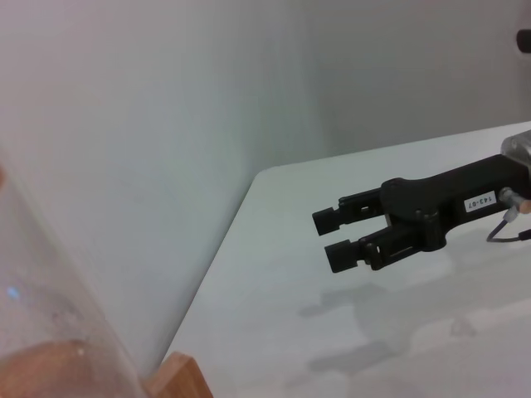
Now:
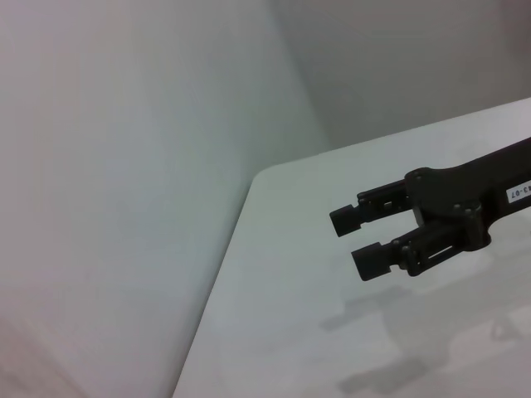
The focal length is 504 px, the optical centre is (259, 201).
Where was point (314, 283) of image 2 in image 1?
[299, 276]
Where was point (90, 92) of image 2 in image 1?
[108, 88]
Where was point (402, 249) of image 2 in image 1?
[367, 245]
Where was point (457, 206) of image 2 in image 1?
[418, 211]
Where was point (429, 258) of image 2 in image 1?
[391, 256]
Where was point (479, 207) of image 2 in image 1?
[436, 213]
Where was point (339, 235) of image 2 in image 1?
[320, 233]
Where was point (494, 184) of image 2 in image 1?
[453, 195]
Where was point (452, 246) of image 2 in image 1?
[412, 247]
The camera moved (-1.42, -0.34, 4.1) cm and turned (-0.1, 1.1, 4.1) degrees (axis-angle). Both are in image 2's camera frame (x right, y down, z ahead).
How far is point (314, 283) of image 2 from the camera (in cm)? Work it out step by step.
In image 1: (299, 276)
Lens distortion: small
Corrected for the turn = (299, 276) rotated by (0.1, -1.1, -4.1) degrees = (294, 272)
Disparity in x = 294 - 314 = -20 px
Pixels from centre = 294 - 259 = 35 px
Depth = (focal length * move right - pixels from centre * move ahead) / disparity = (504 * (-1.42) - 35 * 4.1) / (-20) = (-715.68 - 143.5) / (-20) = -859.18 / (-20) = 43.0 cm
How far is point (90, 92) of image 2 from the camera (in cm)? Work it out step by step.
In image 1: (108, 88)
Lens distortion: small
Corrected for the turn = (108, 88) rotated by (0.1, -1.1, -4.1) degrees = (90, 98)
Disparity in y = 98 - 92 = 6 px, too small to triangulate
Depth ~ 38.0 cm
